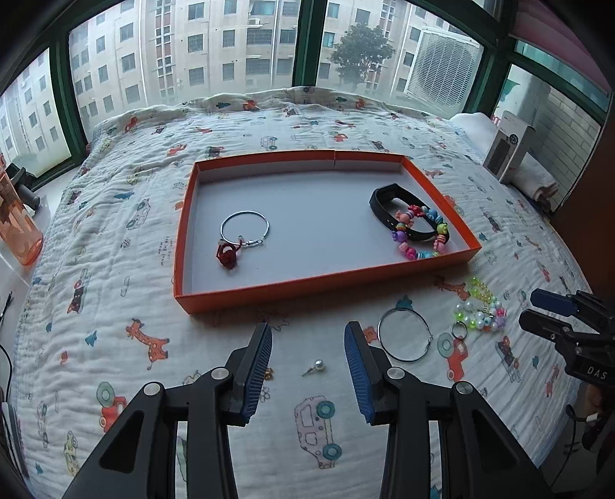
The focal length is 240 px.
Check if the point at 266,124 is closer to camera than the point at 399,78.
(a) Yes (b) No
a
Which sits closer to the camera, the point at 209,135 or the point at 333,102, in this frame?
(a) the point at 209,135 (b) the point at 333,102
a
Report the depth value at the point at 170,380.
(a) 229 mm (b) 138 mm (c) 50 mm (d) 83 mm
b
